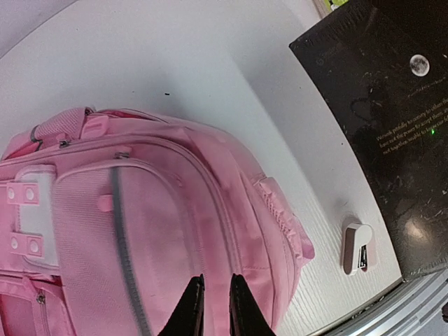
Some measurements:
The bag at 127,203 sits 13.3cm from the gripper's fingertips.
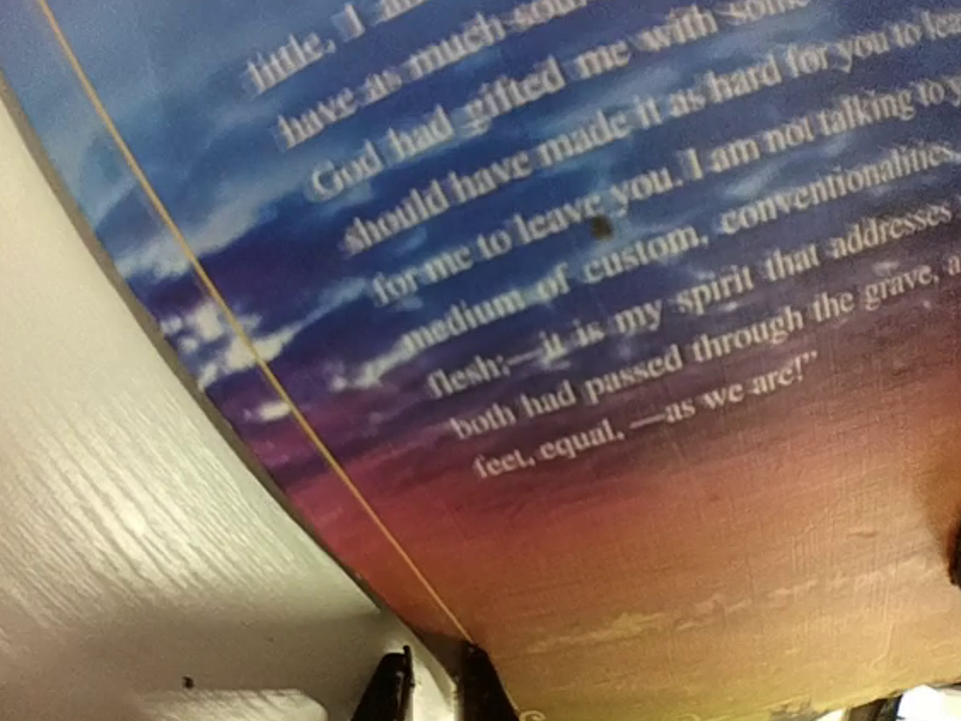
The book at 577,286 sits 7.3cm from the gripper's fingertips.
